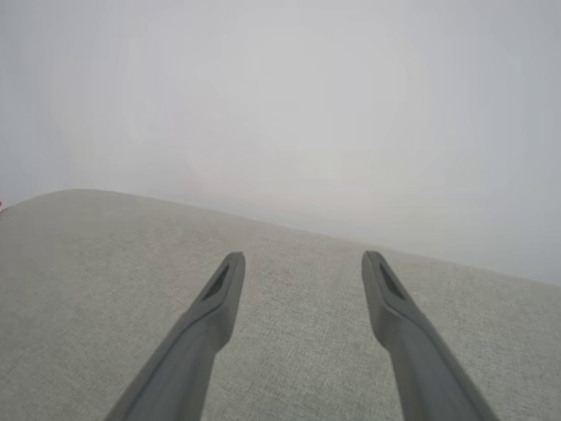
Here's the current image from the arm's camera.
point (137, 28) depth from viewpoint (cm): 51
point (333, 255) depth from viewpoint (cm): 33
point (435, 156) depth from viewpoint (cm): 41
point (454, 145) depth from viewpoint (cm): 39
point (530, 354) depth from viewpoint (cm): 21
